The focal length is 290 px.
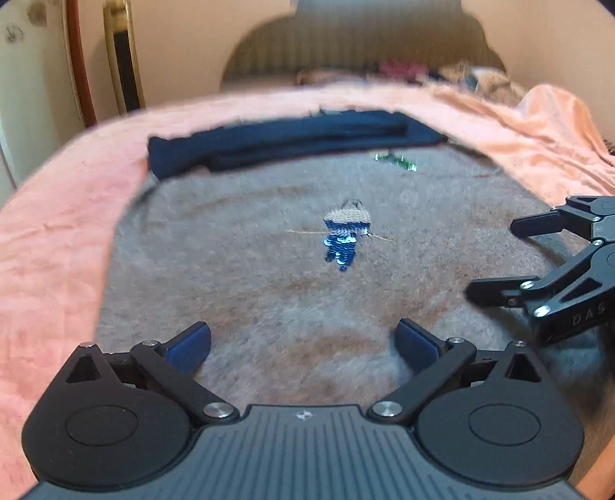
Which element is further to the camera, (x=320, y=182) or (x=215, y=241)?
(x=320, y=182)

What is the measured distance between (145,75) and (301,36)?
0.802 metres

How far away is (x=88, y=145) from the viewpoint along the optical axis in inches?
18.01

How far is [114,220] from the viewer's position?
226 mm

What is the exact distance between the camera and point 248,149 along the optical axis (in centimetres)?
30.1

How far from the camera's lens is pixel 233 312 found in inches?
5.75

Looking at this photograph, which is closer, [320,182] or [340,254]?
[340,254]

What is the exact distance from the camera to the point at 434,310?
14.2 cm

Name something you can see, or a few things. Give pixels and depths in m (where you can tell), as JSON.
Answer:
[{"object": "grey sweater", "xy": [269, 292], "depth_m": 0.156}, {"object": "navy sleeves", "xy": [292, 135], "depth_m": 0.320}, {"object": "pink bedsheet", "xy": [50, 239]}, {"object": "padded headboard", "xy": [361, 50], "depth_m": 1.246}]

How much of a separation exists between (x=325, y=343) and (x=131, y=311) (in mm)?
112

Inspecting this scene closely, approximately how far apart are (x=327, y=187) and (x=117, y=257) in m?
0.182

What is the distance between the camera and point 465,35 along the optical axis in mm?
1238

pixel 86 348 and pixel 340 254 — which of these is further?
pixel 340 254

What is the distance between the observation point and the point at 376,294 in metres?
0.153

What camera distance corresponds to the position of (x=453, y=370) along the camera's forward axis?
0.073 metres

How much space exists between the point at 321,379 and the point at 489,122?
64.7 centimetres

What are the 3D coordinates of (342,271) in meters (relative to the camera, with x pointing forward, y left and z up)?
(0.166, -0.023, -0.009)

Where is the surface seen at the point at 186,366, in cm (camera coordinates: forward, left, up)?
(10.4, 4.7, -4.5)
